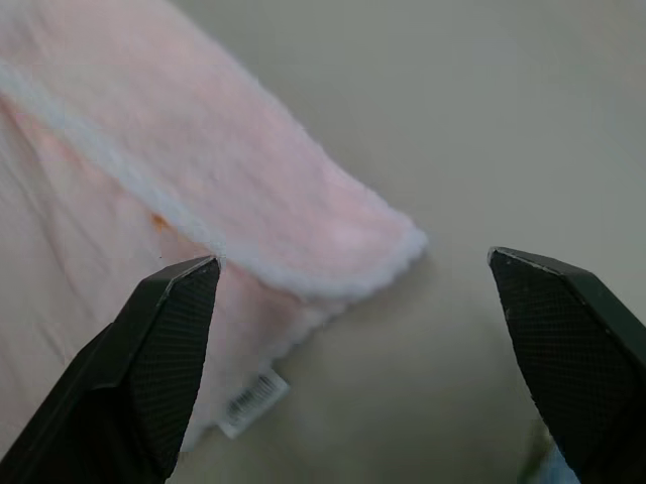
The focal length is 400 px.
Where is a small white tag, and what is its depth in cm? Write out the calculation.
Pixel: (250, 401)
Endpoints: (222, 430), (281, 378)
Apparent size = √((281 − 222)² + (430 − 378)²) = 79 px
Real size ≈ 2.3 cm
Depth = focal length × real size ÷ apparent size = 400 × 2.3 ÷ 79 = 11.6 cm
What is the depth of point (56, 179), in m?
0.134
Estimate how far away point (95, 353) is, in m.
0.061
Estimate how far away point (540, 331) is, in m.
0.079
